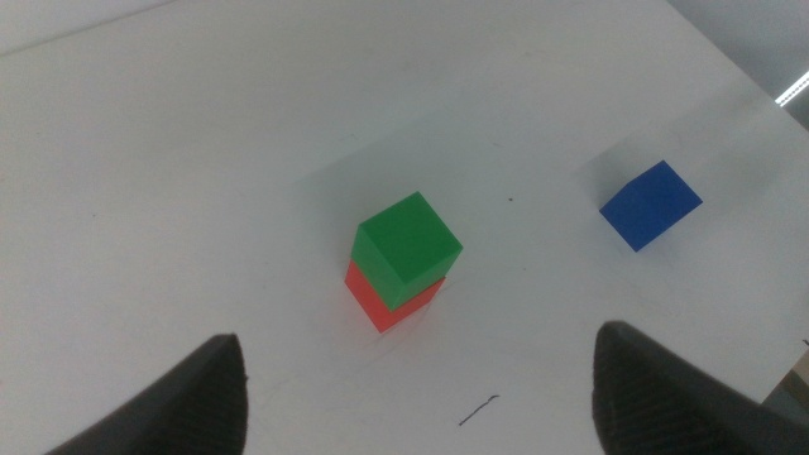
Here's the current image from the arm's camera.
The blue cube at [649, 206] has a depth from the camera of 48.8 centimeters.
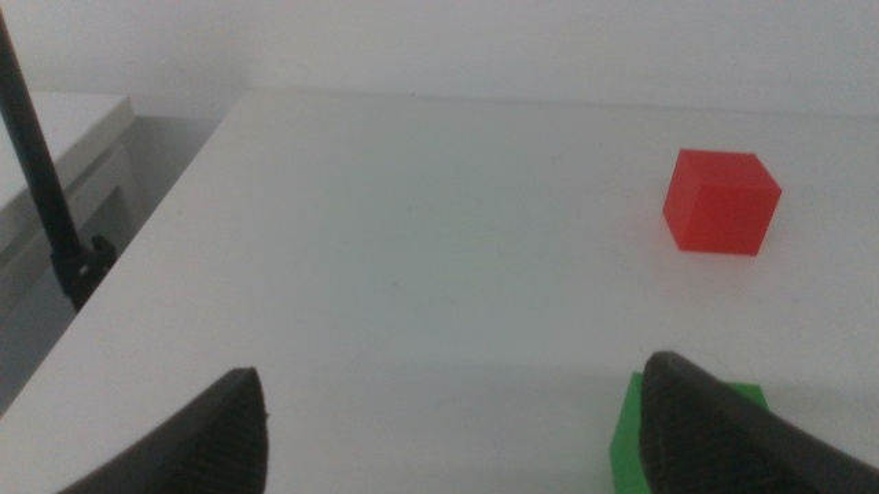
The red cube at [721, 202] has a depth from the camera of 39.8 centimeters.
